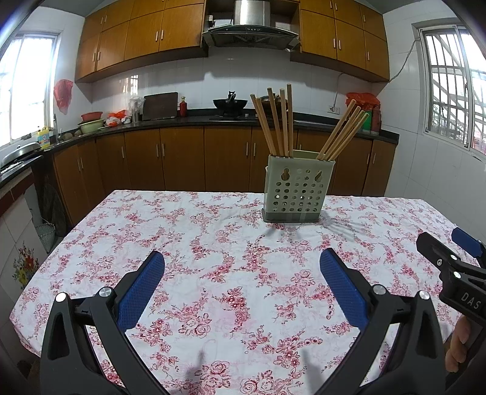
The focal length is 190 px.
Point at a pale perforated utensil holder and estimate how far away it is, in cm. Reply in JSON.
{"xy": [297, 181], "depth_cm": 35.5}
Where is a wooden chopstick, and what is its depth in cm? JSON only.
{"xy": [274, 114], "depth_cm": 27.8}
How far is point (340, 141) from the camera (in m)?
0.296
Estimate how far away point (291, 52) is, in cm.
151.1
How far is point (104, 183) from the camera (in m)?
1.578
